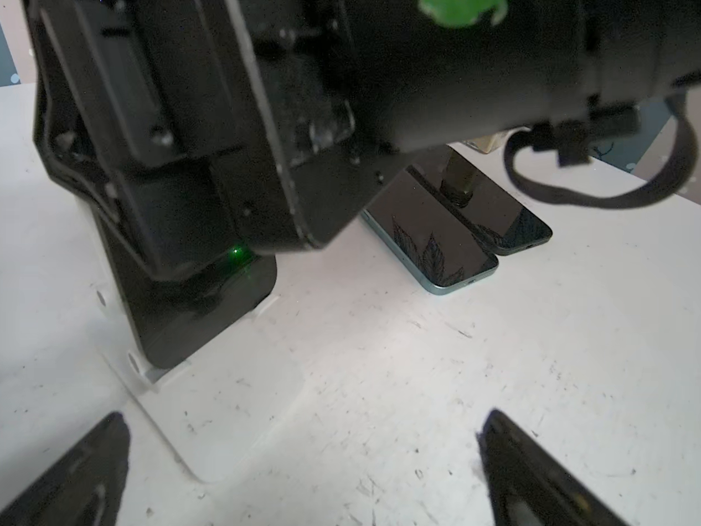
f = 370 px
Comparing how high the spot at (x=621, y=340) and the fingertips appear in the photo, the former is higher.
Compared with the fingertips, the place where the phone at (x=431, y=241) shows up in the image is higher.
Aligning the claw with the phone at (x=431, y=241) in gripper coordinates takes 10.5 cm right and 6.2 cm down.
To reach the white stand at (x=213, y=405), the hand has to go left.
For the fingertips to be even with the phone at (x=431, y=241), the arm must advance 19.1 cm.
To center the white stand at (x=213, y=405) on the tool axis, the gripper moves 4.1 cm left and 7.0 cm down.
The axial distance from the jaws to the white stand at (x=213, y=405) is 6.1 cm.
